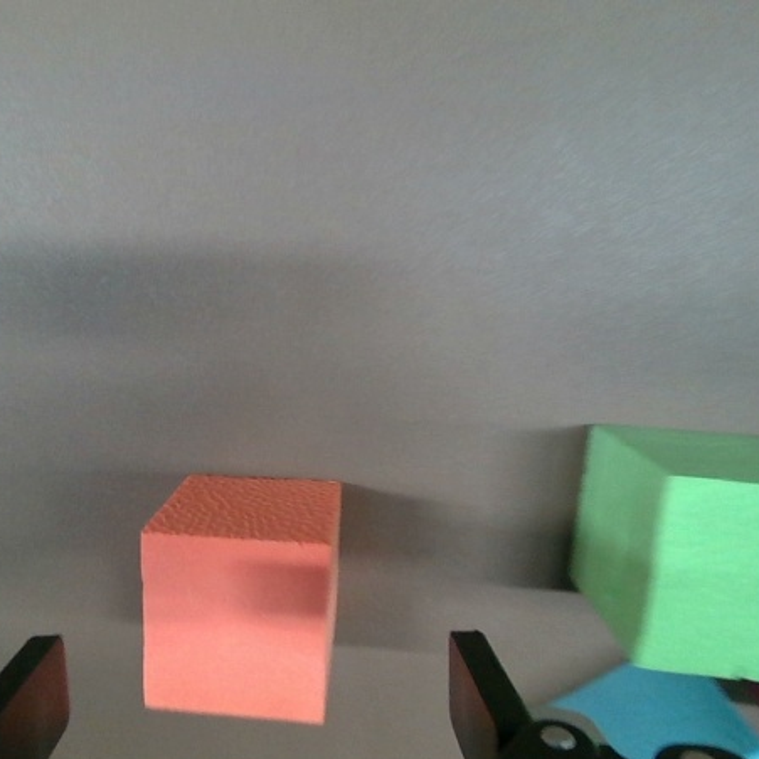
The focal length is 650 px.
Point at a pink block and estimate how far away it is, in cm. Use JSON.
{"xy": [239, 551], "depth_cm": 18.4}
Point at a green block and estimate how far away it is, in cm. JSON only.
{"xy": [704, 559], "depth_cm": 17.8}
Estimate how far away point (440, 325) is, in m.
0.23
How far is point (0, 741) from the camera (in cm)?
11.7
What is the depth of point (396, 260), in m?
0.23
